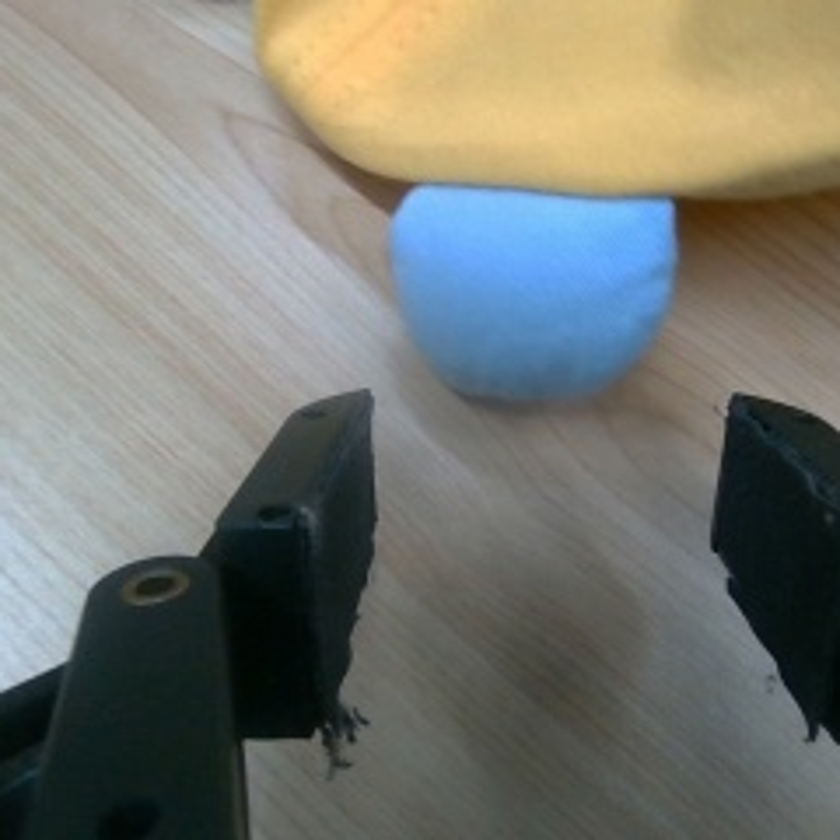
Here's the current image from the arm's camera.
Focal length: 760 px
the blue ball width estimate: 4.2 cm
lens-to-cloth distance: 9.7 cm
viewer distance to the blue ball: 11.0 cm
